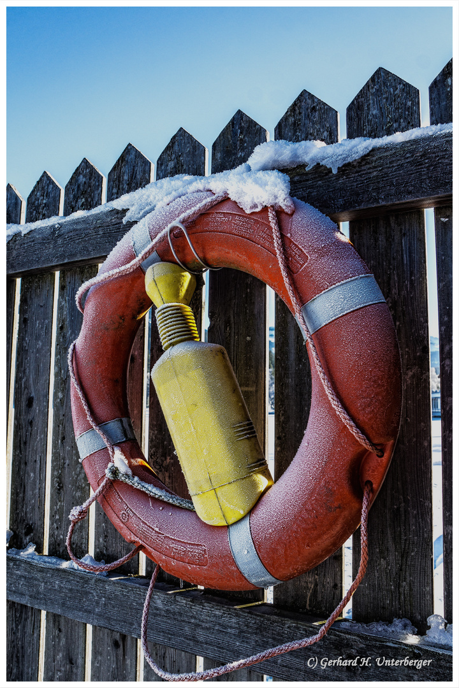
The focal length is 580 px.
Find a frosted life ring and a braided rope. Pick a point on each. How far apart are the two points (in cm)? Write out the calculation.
Frosted life ring: pixel (325, 442), depth: about 100.4 cm
Braided rope: pixel (311, 343), depth: about 101.8 cm
Gap in the image plane: about 17.2 cm
Depth gap = 101.8 - 100.4 = 1.4 cm
Distance = sqrt(gap in the image plane^2 + depth gap^2) = sqrt(17.2^2 + 1.4^2) = 17.3 cm
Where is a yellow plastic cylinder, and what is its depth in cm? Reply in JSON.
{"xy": [208, 420], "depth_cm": 108.4}
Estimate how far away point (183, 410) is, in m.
1.101
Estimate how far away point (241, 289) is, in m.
1.385
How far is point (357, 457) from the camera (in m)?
0.990
